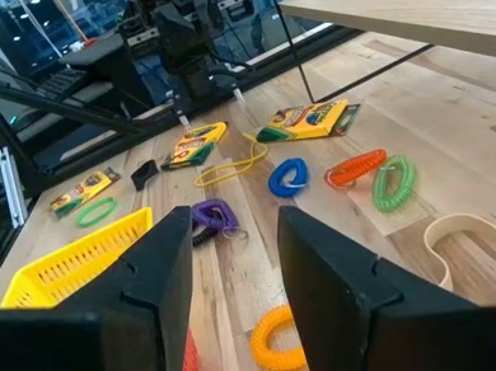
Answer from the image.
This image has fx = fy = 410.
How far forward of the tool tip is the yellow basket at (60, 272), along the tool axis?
around 0.241 m

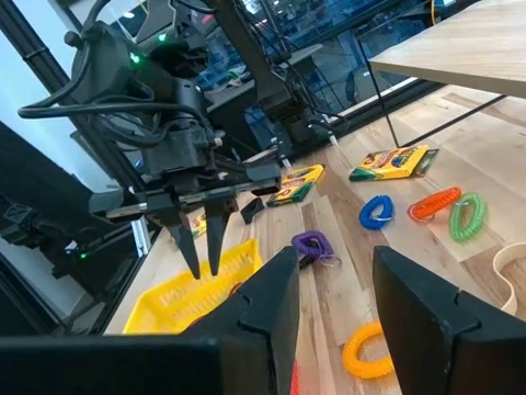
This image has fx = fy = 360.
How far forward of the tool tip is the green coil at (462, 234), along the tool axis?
around 0.200 m

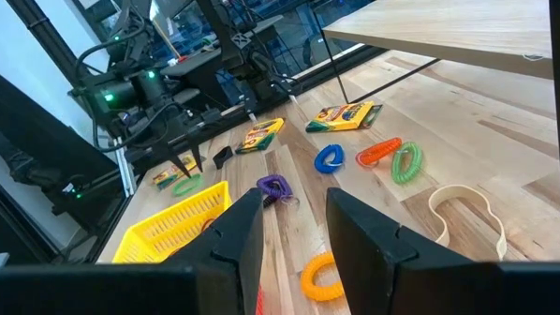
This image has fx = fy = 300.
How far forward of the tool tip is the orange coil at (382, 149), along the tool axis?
around 0.258 m

